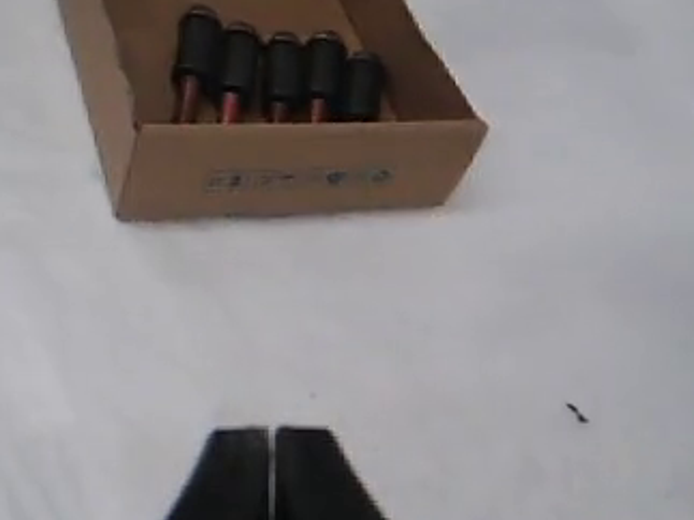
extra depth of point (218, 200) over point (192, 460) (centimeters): 6
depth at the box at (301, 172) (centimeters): 42
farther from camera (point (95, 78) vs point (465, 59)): point (465, 59)
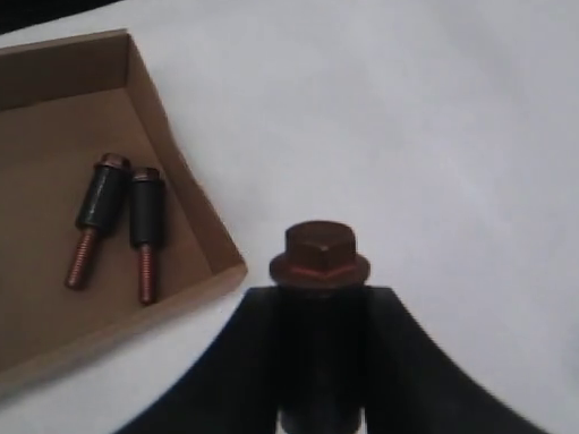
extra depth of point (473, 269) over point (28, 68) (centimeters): 9
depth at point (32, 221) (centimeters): 30
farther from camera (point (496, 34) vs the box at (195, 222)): point (496, 34)
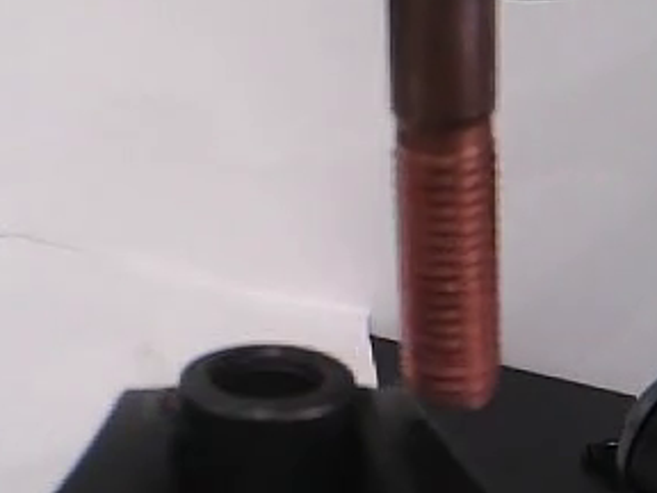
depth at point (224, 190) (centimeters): 73
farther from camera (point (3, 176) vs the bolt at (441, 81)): point (3, 176)
